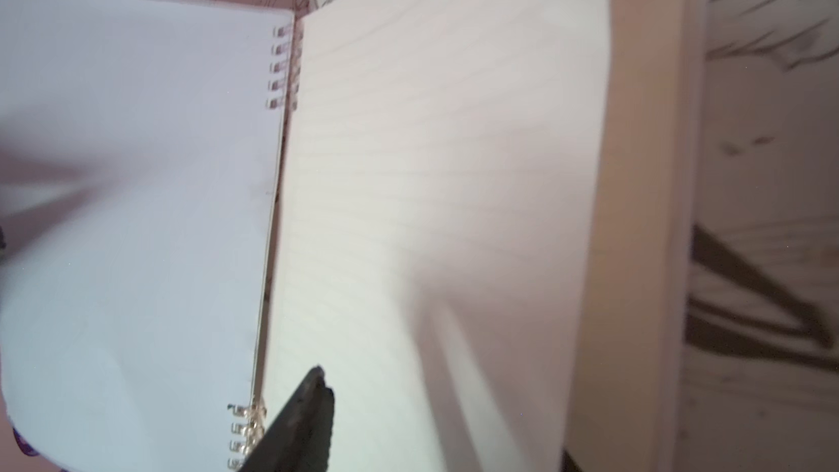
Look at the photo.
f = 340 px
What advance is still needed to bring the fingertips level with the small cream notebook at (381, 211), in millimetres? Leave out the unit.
46

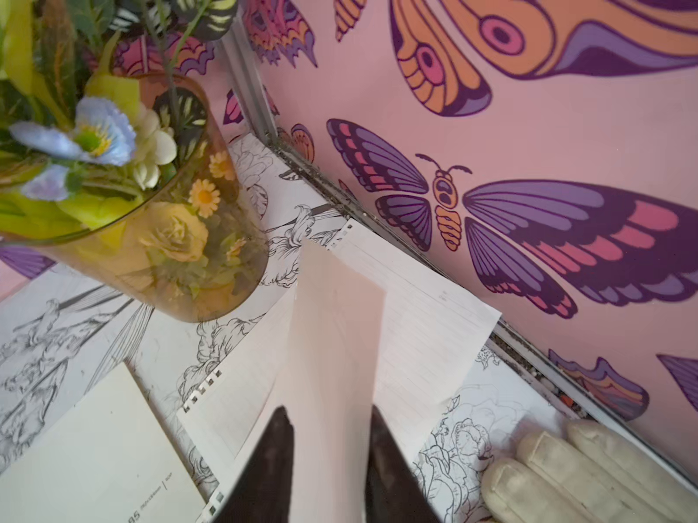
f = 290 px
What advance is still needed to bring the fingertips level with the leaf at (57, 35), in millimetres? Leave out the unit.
116

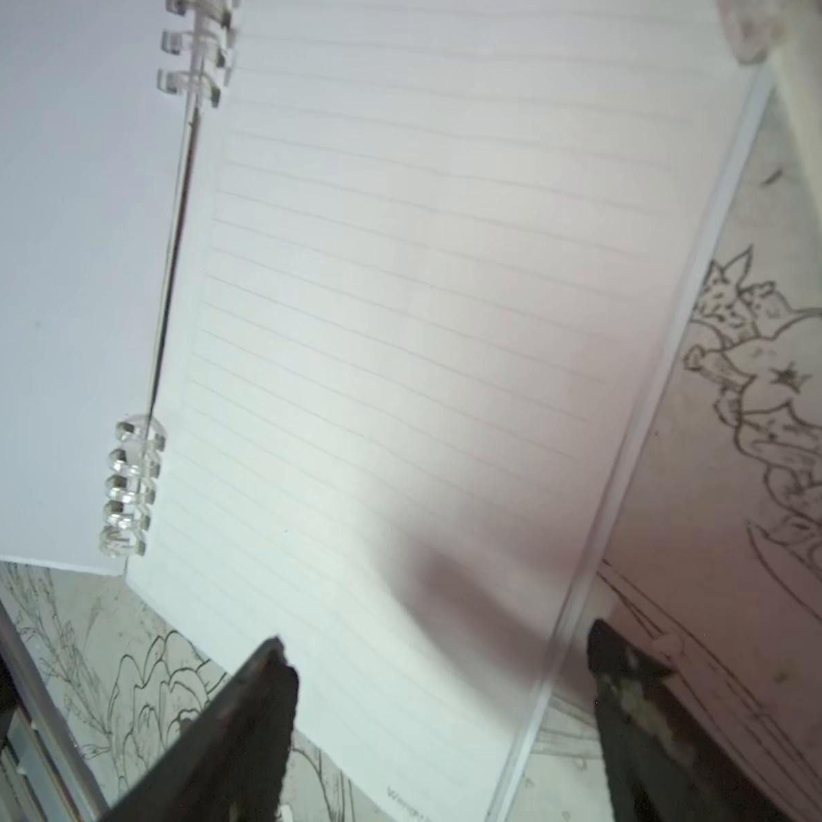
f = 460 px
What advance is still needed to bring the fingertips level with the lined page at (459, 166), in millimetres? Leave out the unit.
58

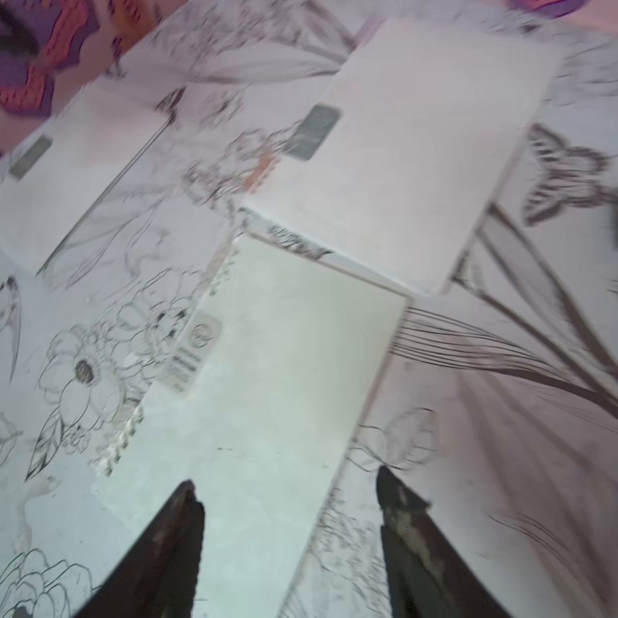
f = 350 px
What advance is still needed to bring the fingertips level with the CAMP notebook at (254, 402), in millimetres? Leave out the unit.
131

